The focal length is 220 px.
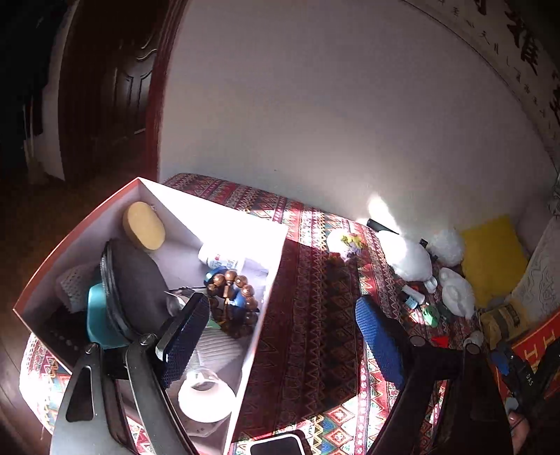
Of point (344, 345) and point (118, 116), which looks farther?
point (118, 116)

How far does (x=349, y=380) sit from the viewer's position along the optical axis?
1.001ft

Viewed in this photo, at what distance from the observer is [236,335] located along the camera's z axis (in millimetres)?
295

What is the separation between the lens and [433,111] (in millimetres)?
467

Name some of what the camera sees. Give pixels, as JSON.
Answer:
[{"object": "open cardboard box", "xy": [259, 298]}]

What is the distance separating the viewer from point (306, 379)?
29.4cm

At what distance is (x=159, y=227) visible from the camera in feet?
1.25

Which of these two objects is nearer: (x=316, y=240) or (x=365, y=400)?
(x=365, y=400)

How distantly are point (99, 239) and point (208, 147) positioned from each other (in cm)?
52.1

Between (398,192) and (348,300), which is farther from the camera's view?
(398,192)

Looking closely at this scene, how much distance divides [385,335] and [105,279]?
30.1 centimetres

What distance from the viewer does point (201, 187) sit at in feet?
2.00

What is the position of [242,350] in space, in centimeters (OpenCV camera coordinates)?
(-5.8, 16.6, 28.5)

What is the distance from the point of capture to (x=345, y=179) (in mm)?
680

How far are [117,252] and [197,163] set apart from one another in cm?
56.9

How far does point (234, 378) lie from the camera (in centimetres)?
25.2

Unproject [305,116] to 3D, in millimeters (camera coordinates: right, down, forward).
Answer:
(68, -359, 576)

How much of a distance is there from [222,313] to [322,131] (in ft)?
1.84
